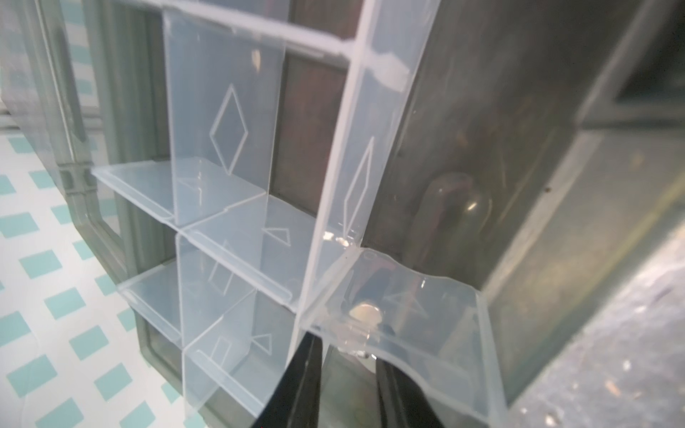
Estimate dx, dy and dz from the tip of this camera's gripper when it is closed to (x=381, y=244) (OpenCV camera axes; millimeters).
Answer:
(19, -33, 27)

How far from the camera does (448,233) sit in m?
0.11

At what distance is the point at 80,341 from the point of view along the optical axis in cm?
32.3

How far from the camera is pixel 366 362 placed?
14.8 centimetres

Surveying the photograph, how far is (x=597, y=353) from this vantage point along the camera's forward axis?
0.10 metres

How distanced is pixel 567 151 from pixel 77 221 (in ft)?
1.42

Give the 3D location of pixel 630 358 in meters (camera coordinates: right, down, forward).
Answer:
(0.111, 0.056, 0.093)

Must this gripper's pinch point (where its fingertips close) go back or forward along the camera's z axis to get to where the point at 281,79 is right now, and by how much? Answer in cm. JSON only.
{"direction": "forward", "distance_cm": 3.0}

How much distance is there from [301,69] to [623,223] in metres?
0.14

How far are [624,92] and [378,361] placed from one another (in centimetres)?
11.1

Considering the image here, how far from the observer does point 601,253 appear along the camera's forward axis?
0.09 metres

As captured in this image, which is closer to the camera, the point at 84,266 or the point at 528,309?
the point at 528,309

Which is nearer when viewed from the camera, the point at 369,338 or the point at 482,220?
the point at 369,338

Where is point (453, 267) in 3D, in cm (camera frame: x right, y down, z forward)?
(4.9, 2.6, 10.9)

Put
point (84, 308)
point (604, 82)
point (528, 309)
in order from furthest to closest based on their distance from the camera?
point (84, 308) → point (528, 309) → point (604, 82)

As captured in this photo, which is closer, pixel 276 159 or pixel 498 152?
pixel 498 152

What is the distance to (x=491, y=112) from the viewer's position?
0.09 meters

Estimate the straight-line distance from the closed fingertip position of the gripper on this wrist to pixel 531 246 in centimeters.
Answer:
8.4

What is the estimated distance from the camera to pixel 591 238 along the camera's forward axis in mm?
88

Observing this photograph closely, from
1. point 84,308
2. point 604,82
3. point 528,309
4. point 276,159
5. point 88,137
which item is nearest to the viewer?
point 604,82

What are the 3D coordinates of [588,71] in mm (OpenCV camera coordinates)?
(77, -41, 76)

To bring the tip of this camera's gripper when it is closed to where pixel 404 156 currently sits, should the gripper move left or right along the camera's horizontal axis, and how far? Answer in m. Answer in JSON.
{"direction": "right", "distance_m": 0.027}

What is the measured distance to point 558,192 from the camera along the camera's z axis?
0.291 ft

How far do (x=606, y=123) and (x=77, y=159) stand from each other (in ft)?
1.34

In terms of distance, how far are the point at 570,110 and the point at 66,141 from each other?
399mm

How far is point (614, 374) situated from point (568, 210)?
0.224 feet

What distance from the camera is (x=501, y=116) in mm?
89
